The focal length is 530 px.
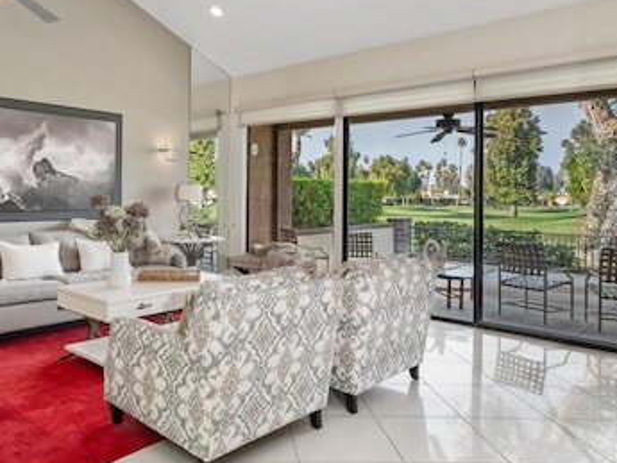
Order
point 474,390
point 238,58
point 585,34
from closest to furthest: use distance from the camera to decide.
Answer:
point 474,390, point 585,34, point 238,58

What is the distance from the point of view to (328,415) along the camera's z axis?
3.33 metres

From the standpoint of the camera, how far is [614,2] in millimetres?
4645

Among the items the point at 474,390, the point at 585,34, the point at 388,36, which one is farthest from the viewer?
the point at 388,36

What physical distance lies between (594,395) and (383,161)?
3.17 meters

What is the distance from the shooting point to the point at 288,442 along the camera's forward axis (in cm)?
295

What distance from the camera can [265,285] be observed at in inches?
99.3

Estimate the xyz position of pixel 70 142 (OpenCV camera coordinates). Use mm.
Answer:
(-2716, -1019, 5617)

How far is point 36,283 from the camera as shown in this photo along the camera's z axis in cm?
446

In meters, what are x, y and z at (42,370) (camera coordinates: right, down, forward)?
(-1.97, 1.03, 3.73)

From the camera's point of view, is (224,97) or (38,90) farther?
(224,97)

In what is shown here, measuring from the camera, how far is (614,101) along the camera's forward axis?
16.1 ft

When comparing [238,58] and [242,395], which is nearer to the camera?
[242,395]

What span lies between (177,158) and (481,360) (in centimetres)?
444

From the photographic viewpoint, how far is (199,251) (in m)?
6.88

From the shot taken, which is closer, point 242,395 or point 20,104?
point 242,395

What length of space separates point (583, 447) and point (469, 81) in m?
3.42

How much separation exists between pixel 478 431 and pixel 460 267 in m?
2.76

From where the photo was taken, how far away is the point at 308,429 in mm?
3118

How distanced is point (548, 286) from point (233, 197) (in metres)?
4.01

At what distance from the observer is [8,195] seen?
5.07 metres

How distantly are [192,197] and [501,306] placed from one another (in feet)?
12.5

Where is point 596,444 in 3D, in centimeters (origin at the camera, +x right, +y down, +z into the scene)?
(151, 113, 320)
